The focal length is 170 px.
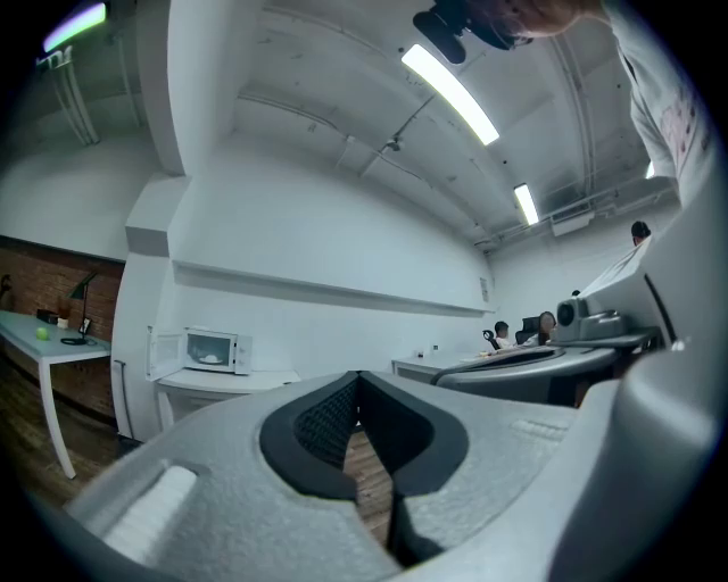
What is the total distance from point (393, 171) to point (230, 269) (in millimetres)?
2283

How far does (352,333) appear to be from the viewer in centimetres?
171.2

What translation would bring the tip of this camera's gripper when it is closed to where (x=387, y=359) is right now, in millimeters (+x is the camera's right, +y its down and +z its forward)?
(287, 769, 1754)

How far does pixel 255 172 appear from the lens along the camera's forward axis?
4.411 feet

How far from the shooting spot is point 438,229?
287.0cm

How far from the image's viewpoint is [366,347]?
1.763 meters

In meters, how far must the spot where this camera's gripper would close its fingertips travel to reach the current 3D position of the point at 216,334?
1.184

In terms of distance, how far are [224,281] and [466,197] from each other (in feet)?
12.201

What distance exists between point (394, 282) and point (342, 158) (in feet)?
5.604

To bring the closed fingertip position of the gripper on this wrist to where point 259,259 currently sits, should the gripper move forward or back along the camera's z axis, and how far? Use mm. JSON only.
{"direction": "forward", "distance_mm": 1144}

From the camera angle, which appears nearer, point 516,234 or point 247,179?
point 247,179

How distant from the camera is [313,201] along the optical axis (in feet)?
5.352

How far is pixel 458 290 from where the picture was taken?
109.33 inches

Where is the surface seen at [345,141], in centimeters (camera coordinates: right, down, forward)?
(-19.2, -173.7, 165.9)

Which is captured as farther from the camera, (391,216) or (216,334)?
(391,216)

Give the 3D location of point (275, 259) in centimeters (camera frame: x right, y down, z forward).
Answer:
(-70.8, -23.5, 132.4)

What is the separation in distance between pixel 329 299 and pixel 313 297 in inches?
6.39

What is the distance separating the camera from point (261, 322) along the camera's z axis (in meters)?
1.298

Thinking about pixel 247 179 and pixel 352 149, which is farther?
pixel 352 149

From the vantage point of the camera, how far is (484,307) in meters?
3.281

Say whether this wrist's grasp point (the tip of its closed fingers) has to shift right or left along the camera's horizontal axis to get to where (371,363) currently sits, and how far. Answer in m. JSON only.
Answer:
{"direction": "right", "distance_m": 0.098}

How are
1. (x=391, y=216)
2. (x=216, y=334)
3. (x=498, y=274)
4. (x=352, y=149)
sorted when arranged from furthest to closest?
1. (x=498, y=274)
2. (x=391, y=216)
3. (x=352, y=149)
4. (x=216, y=334)

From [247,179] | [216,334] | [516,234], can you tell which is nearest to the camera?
[216,334]

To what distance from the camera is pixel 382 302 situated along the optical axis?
2.006m

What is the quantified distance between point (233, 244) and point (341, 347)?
4.334ft

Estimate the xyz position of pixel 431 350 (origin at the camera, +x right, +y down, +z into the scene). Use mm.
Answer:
(1005, 899, 2276)

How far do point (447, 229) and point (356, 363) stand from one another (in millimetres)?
2971
